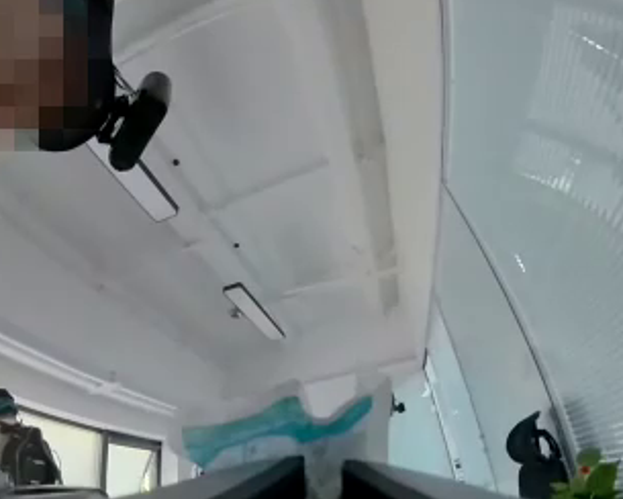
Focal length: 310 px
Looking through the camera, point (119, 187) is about 242cm away.
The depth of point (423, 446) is 317cm.
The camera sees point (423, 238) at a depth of 223cm.
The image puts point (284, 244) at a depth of 335cm.
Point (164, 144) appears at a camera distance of 237cm.
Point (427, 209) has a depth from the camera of 197cm.
